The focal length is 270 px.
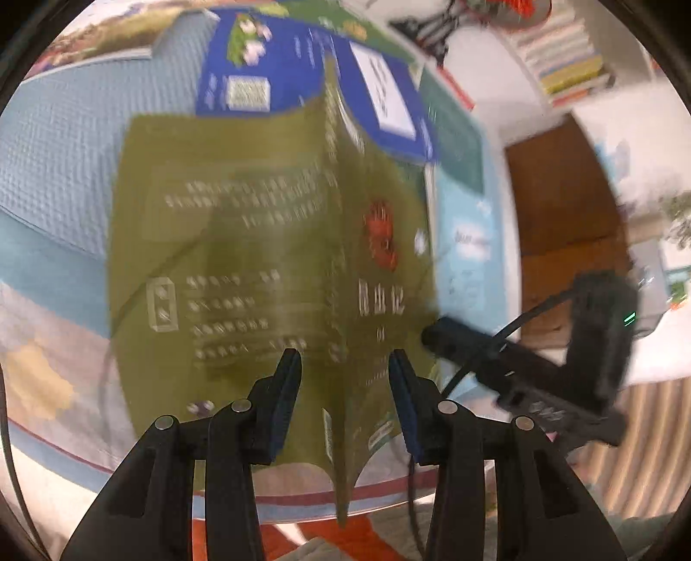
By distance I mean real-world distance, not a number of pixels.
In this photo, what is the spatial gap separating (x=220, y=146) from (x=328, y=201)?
0.237 ft

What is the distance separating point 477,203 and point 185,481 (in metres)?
0.342

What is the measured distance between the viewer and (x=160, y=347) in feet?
0.333

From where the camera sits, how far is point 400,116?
0.202 metres

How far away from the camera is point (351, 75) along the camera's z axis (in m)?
0.171

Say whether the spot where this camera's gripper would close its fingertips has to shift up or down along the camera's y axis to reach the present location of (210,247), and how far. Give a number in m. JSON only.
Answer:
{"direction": "up", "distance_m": 0.055}

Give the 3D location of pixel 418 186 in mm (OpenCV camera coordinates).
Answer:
(65, -87, 208)

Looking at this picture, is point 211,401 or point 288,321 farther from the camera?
point 288,321

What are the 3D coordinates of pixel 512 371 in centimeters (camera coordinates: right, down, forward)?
(10.3, 5.0, 13.1)

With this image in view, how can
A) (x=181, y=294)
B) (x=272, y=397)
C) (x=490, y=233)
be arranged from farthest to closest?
(x=490, y=233) > (x=181, y=294) > (x=272, y=397)

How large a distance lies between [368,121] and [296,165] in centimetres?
7.9

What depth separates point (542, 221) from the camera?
44.0 centimetres

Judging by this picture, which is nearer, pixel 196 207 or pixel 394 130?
pixel 196 207

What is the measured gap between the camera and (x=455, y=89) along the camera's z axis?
0.404 meters

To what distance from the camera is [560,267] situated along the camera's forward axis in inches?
17.49

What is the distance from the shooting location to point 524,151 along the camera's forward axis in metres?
0.513

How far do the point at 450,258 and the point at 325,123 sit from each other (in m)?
0.154

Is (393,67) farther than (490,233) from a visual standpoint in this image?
No

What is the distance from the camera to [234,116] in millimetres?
127

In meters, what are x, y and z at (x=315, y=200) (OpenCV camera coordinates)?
(-0.015, -0.052, 0.149)

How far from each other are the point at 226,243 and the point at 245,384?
7.2 centimetres

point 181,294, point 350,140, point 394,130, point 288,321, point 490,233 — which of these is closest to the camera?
point 181,294

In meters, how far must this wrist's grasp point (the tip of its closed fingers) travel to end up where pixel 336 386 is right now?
0.020

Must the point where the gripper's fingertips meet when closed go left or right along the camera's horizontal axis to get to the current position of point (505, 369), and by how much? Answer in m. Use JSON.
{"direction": "right", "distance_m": 0.099}

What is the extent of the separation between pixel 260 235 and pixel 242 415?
92 millimetres

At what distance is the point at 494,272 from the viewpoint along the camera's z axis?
282 mm

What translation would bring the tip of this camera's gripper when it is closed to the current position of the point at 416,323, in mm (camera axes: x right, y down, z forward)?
(55, -10, 57)
